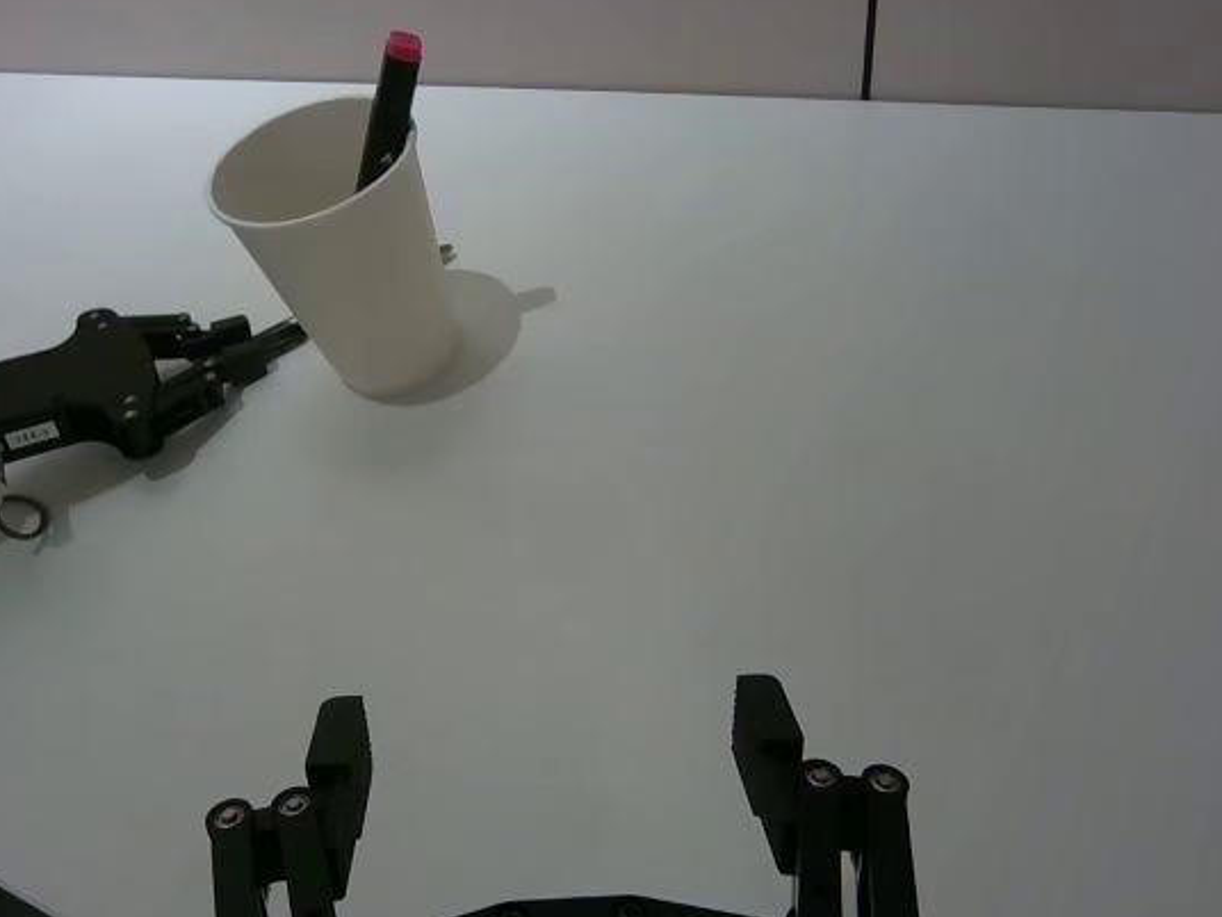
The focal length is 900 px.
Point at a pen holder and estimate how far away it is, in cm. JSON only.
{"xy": [349, 258], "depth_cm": 35.2}
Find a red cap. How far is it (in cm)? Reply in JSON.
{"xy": [406, 46], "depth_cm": 33.9}
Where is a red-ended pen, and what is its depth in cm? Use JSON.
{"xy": [386, 133], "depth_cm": 35.8}
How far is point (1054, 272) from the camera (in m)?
0.401
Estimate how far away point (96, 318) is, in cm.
44.4
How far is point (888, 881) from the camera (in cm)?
12.6
